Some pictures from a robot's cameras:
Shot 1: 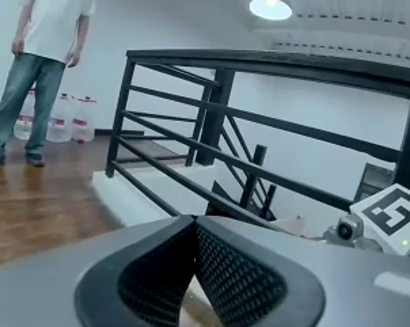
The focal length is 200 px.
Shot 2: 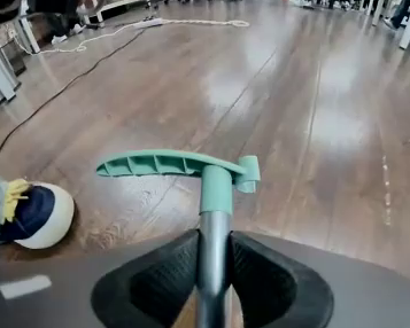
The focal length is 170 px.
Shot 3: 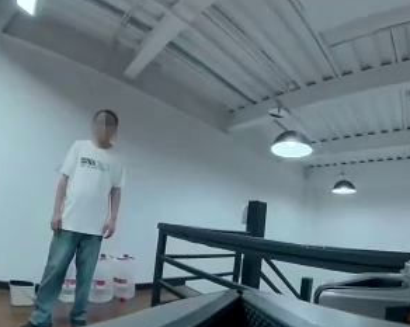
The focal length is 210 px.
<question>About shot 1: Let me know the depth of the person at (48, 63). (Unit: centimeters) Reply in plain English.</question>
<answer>Approximately 104.6 centimeters.</answer>
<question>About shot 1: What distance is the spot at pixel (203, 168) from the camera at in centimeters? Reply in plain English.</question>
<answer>Estimated at 211.3 centimeters.</answer>
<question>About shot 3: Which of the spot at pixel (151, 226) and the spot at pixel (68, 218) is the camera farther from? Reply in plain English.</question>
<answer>I think the spot at pixel (151, 226).</answer>
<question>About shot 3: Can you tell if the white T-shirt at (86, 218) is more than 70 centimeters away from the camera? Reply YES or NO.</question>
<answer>YES</answer>
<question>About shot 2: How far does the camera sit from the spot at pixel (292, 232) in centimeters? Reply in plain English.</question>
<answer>Depth: 20.9 centimeters.</answer>
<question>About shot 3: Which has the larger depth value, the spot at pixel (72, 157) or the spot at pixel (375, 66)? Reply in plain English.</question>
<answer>Looks like the spot at pixel (375, 66).</answer>
